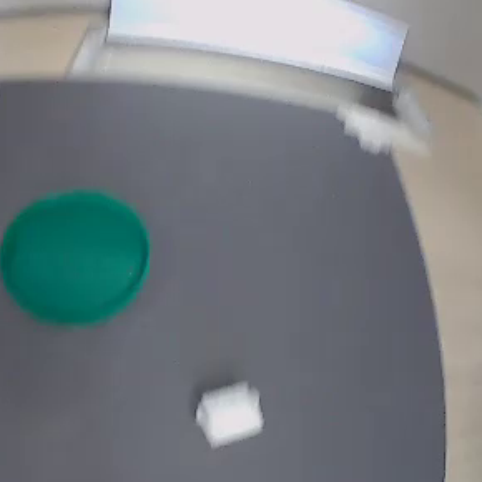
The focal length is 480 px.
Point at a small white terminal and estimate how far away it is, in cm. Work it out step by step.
Pixel: (228, 414)
Opposite edges: (198, 423), (259, 405)
Size in the image = sqrt((259 - 198)**2 + (423 - 405)**2) = 64 px
Real size ~ 3.0 cm
Depth = focal length * real size / size in the image = 480 * 3.0 / 64 = 22.5 cm
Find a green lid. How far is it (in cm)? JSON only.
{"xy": [73, 256], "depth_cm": 25.9}
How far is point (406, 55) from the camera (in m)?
0.44
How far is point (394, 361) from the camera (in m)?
0.25
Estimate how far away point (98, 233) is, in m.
0.27
